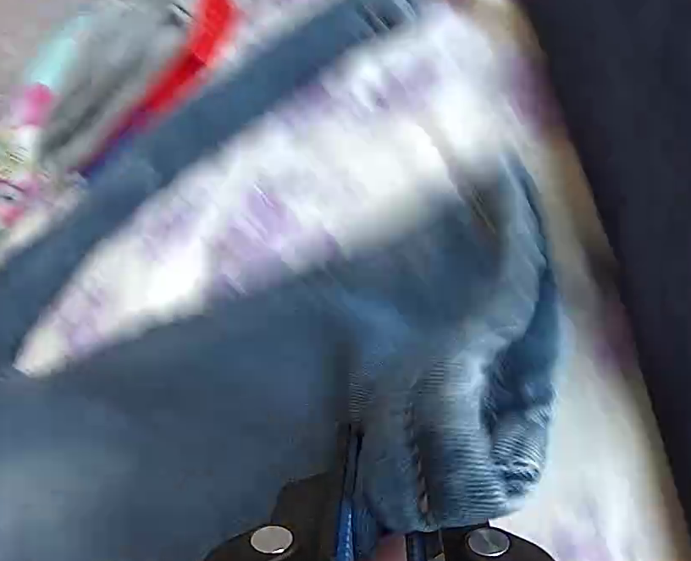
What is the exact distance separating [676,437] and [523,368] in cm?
3.9

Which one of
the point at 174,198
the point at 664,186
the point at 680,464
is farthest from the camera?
the point at 174,198

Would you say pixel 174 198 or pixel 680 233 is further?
pixel 174 198

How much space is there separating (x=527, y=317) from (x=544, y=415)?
25mm

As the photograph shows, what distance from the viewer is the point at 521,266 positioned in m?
0.130

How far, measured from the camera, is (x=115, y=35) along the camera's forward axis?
40.3cm

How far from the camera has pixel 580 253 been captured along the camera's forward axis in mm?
128

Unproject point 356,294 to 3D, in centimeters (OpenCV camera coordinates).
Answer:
(0.3, 0.4, 17.2)

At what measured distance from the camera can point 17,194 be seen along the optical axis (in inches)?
24.99

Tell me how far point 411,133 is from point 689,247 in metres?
0.128

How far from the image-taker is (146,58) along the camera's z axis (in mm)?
423

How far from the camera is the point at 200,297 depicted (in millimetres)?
240

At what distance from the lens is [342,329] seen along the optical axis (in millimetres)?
165

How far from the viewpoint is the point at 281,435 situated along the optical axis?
6.19 inches

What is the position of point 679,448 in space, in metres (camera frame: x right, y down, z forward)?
(0.067, 0.033, 0.085)

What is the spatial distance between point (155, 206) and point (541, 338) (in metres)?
0.285

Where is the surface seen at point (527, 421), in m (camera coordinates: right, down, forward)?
(0.040, 0.031, 0.106)

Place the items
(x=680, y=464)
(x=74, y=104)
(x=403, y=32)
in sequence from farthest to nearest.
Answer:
1. (x=74, y=104)
2. (x=403, y=32)
3. (x=680, y=464)

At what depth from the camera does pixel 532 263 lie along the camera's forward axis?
0.129 meters

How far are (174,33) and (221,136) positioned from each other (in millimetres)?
177

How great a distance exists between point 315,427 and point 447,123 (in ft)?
0.398

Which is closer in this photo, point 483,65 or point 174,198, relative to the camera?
point 483,65
